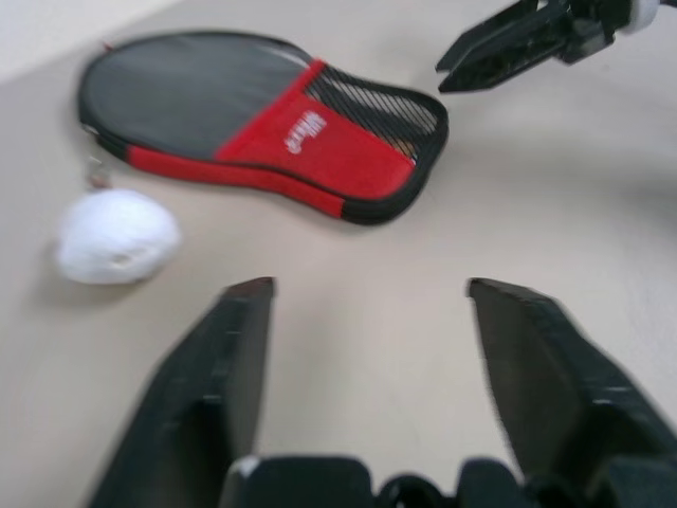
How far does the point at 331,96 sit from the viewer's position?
0.300m

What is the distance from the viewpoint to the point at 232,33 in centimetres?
36.7

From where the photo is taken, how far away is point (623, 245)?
0.843ft

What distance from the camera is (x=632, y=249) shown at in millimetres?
255

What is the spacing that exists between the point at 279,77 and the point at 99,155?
141 mm

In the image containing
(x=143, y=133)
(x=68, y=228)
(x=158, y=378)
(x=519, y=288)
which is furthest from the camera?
(x=143, y=133)

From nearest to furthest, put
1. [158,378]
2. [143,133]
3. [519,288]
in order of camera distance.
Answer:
1. [158,378]
2. [519,288]
3. [143,133]

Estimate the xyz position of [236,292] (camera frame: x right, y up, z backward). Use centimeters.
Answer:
(-2.1, -0.7, -8.6)

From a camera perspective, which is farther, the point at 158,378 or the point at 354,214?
the point at 354,214

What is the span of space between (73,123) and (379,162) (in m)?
0.221

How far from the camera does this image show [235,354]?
67 mm

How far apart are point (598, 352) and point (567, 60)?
0.801 ft

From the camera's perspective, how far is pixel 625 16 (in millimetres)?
226

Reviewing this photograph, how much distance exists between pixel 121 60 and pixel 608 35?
1.114ft

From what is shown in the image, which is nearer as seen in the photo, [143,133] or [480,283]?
[480,283]

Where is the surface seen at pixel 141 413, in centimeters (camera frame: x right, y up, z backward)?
(-3.1, -2.5, -6.5)

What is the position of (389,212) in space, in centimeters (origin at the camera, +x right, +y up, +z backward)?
(3.1, 2.7, -25.3)

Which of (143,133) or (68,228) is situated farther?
(143,133)

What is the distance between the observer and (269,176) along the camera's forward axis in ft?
0.844

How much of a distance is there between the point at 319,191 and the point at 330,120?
5.8 cm

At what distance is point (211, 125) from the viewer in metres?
0.282

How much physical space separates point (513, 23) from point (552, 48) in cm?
2.6

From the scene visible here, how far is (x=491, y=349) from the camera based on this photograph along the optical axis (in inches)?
3.64
